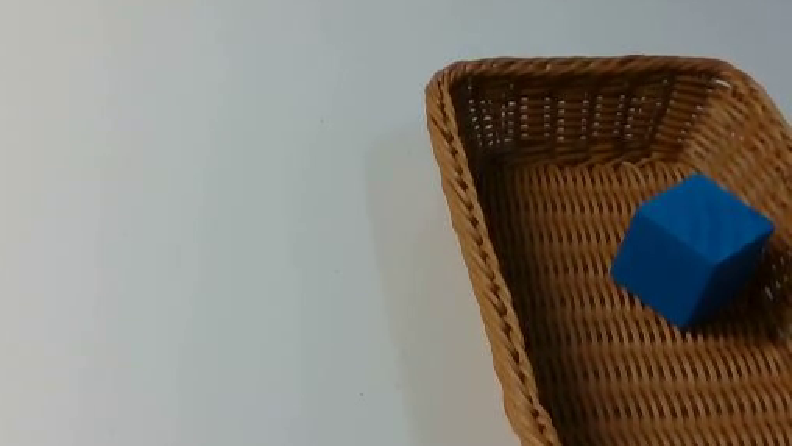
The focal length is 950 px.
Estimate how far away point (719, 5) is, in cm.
74.3
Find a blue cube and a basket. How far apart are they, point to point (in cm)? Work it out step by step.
Blue cube: at (689, 253), depth ≈ 47.6 cm
Basket: at (647, 424), depth ≈ 46.8 cm
Gap across the image ≈ 8.7 cm
Depth gap = 47.6 - 46.8 = 0.8 cm
Total distance = √(gap across the image² + depth gap²) = √(8.7² + 0.8²) = 8.7 cm
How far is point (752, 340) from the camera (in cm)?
50.5
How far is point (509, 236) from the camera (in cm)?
55.2
